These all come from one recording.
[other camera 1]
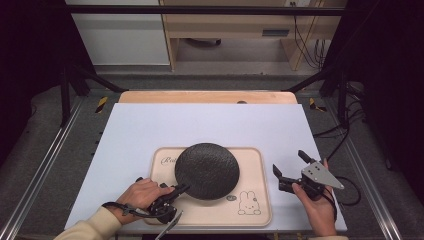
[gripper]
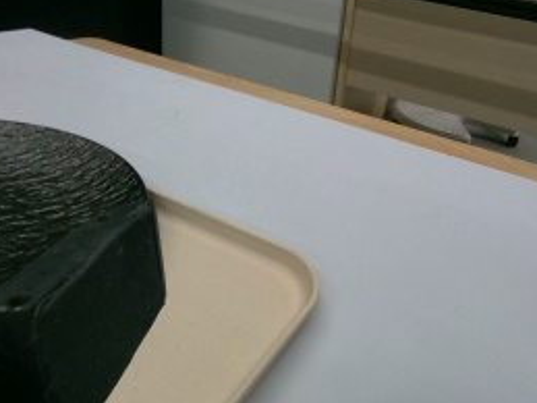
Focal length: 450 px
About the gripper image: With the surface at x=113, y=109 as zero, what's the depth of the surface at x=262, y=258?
about -0.187 meters
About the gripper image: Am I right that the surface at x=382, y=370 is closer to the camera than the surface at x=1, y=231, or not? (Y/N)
Y
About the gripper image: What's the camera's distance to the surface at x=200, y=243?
about 0.276 meters
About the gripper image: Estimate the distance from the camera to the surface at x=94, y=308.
about 0.073 meters
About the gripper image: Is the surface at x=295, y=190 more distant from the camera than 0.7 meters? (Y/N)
N
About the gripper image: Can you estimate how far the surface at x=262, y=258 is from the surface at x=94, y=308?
about 0.193 meters
